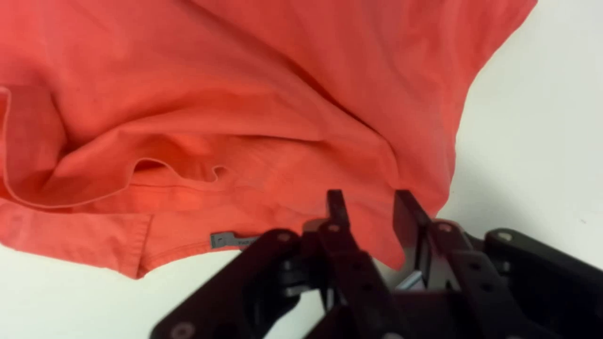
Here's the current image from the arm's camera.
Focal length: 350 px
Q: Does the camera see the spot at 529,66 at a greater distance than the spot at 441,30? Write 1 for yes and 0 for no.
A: 1
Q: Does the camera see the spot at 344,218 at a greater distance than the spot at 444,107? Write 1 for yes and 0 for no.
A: 0
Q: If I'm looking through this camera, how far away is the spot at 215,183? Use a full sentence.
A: The spot at 215,183 appears at a camera distance of 25.5 centimetres.
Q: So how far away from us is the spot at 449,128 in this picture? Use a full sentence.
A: The distance from the camera to the spot at 449,128 comes out to 27.4 centimetres.
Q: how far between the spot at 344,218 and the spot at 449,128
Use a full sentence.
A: The distance of the spot at 344,218 from the spot at 449,128 is about 17.7 centimetres.
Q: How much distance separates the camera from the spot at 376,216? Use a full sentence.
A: The estimated depth of the spot at 376,216 from the camera is 28.5 centimetres.
